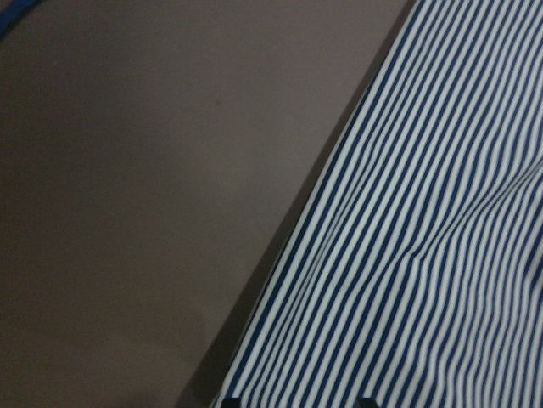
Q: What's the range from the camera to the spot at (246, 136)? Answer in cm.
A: The camera is 20.1 cm from the spot at (246, 136).
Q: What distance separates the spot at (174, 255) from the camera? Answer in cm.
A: Maybe 18.7 cm.
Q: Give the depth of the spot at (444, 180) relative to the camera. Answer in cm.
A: Depth: 22.9 cm.
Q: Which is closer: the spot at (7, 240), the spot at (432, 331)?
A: That's the spot at (7, 240).
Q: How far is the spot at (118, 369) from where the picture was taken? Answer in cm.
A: The spot at (118, 369) sits about 17.6 cm away.
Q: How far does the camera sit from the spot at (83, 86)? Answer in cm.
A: The spot at (83, 86) sits about 18.3 cm away.
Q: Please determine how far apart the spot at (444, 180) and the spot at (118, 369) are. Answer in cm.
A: Close to 19.7 cm.
